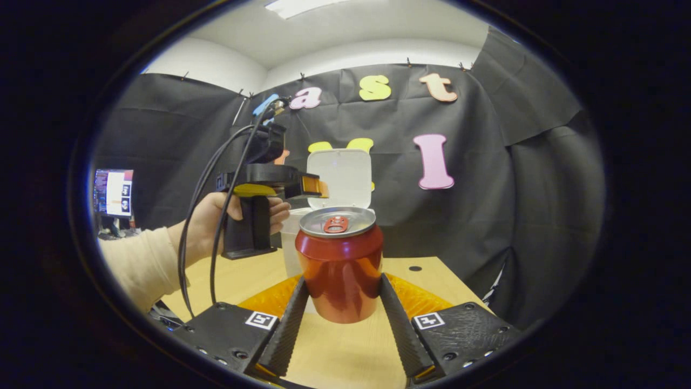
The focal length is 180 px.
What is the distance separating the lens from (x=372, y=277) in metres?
0.109

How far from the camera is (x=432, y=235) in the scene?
0.714m

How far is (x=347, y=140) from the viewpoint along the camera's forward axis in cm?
84.1

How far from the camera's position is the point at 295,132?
0.932m

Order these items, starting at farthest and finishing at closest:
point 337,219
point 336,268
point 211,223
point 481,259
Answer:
point 481,259
point 211,223
point 337,219
point 336,268

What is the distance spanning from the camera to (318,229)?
4.24 inches

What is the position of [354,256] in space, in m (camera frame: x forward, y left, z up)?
(0.096, -0.005, -0.037)

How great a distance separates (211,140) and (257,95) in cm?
58.6

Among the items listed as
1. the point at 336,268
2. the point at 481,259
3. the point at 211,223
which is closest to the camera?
the point at 336,268

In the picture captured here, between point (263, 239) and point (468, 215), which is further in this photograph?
point (468, 215)

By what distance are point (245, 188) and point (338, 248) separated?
0.383 ft

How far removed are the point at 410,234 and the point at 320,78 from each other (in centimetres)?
128.0

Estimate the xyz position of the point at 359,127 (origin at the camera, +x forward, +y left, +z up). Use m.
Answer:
(0.831, -0.067, 0.434)

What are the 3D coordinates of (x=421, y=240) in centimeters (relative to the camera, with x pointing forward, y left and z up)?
(73.2, -34.9, -20.9)

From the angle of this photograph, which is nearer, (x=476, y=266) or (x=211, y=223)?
(x=211, y=223)

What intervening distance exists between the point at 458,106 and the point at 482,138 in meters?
0.234

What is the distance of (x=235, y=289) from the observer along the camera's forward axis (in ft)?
1.350

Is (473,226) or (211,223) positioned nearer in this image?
(211,223)

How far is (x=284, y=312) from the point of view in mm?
74

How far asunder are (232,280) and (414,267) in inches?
28.61

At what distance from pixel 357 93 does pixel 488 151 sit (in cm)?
82.5

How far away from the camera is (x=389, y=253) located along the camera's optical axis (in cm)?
77.6

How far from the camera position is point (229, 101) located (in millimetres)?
916
